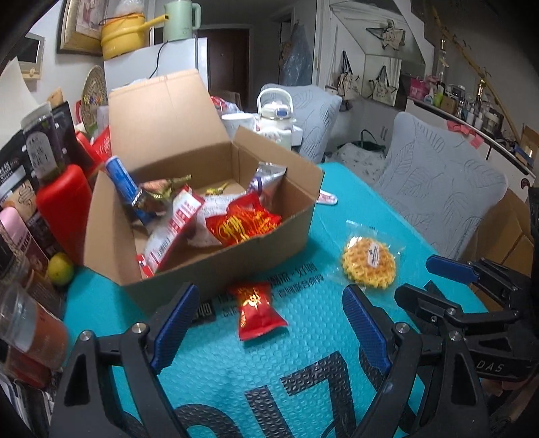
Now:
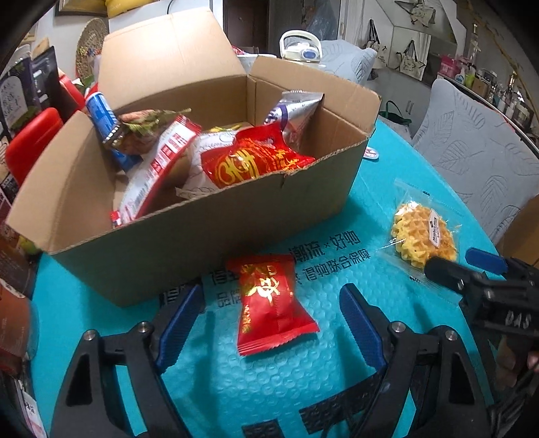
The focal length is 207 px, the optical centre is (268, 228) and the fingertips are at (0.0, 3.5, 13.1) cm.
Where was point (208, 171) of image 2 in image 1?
[211, 230]
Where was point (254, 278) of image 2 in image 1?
[245, 296]
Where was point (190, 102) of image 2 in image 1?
[188, 164]
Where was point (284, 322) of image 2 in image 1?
[265, 320]
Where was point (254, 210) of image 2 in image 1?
[243, 257]
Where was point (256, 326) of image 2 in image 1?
[249, 322]
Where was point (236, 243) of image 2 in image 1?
[233, 276]
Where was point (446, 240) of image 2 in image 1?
[385, 261]
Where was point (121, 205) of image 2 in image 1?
[145, 250]
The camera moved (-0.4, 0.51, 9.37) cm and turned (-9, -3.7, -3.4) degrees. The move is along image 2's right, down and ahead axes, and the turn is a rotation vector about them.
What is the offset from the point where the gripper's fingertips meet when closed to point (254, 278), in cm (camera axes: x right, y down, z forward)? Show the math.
Match in image 1: (245, 296)
Lens distortion: too large to triangulate
Estimated depth: about 12.7 cm
Right of the camera = (x - centre x) * depth / focal length = (254 - 268) * 12.7 / 207 = -0.9 cm
Down from the camera = (y - centre y) * depth / focal length = (278 - 228) * 12.7 / 207 = 3.1 cm
From the fingertips = (right, down, depth) - fingertips = (-0.9, 3.1, 12.7) - (0.0, 3.5, 13.1) = (-0.9, -0.4, -0.4) cm
Between the fingers? yes
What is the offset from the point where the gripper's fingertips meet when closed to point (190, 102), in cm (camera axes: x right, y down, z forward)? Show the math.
Match in image 1: (188, 164)
Lens distortion: too large to triangulate
Estimated depth: about 24.3 cm
Right of the camera: about -11.2 cm
Down from the camera: about -18.1 cm
From the fingertips = (right, down, depth) - fingertips = (-11.2, -18.1, 24.3) - (0.0, 3.5, 13.1) = (-11.2, -21.6, 11.2) cm
Between the fingers? no
